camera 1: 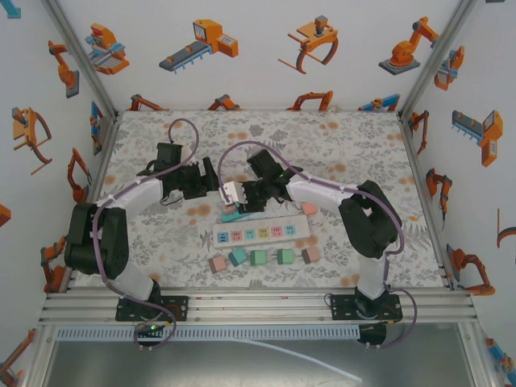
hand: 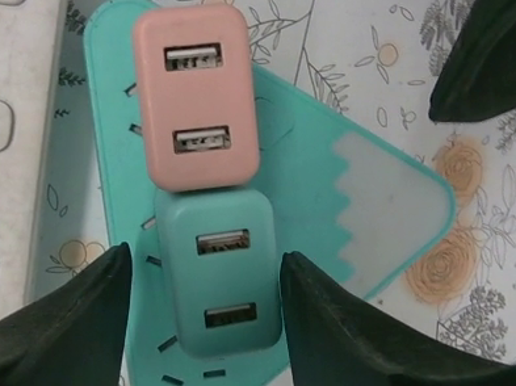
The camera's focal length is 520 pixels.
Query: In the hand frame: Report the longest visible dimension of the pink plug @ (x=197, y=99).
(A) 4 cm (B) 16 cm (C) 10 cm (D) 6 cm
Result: (A)
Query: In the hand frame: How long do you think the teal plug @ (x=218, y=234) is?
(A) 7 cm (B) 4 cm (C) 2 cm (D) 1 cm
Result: (B)
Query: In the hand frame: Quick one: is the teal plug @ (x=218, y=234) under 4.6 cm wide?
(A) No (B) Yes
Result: (B)
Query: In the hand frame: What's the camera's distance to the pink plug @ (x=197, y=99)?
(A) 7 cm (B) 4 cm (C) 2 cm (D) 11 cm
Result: (D)
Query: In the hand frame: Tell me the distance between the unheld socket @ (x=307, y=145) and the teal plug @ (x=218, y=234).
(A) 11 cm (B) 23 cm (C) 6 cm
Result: (C)
